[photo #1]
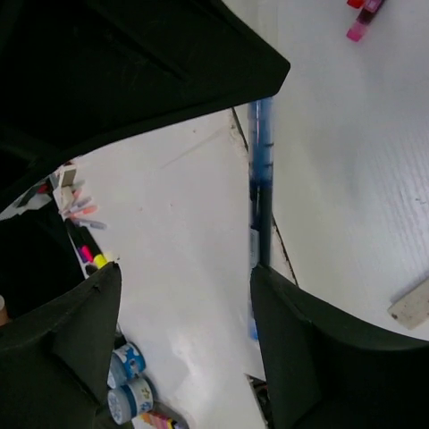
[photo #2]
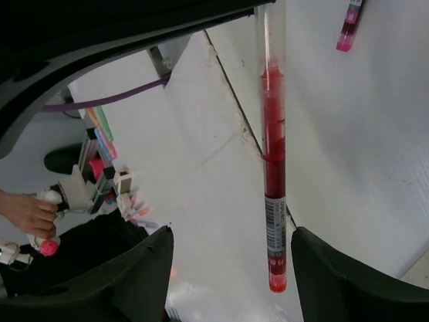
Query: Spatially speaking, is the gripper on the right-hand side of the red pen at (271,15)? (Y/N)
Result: N
